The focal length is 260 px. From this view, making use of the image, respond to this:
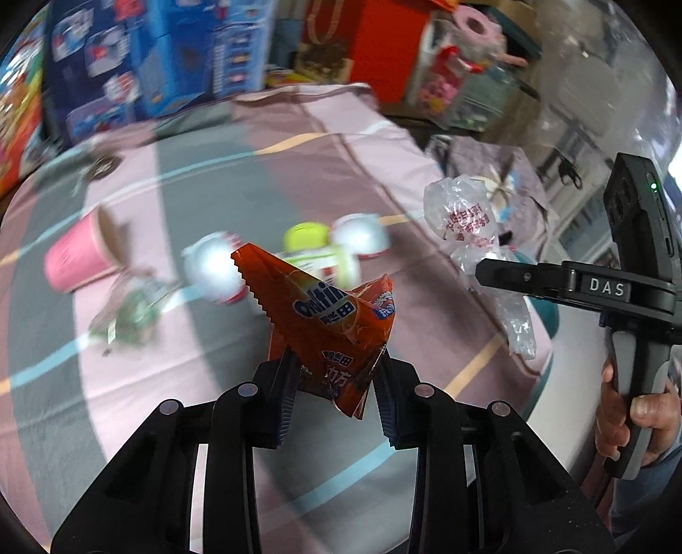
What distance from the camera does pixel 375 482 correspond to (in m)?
0.164

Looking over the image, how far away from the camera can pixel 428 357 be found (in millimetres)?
239

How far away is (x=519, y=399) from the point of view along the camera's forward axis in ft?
0.713

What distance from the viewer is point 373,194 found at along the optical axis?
360 millimetres

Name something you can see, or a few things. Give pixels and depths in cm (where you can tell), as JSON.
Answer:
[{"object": "lime-green cap", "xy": [307, 236], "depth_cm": 28.7}, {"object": "pink paper cup", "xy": [81, 256]}, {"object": "crinkled green-and-clear wrapper", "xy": [128, 315]}, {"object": "orange snack wrapper", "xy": [324, 315], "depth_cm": 9.5}]

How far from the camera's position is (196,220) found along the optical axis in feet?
0.886

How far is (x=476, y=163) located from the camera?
51.4 cm

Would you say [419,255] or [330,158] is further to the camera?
[330,158]

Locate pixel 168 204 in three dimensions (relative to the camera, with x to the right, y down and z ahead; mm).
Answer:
(-207, -91, 274)

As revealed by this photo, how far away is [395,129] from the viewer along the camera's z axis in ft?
1.381

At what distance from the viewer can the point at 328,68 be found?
1.808 ft

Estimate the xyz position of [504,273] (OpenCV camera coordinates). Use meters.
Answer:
(0.111, -0.002, 0.144)

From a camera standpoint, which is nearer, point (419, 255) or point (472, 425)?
point (472, 425)

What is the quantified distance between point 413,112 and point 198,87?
1.869 feet

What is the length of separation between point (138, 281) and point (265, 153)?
28.0 cm

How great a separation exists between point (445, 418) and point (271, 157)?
39.8 cm

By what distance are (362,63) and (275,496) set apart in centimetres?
78.2

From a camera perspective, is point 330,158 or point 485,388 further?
point 330,158
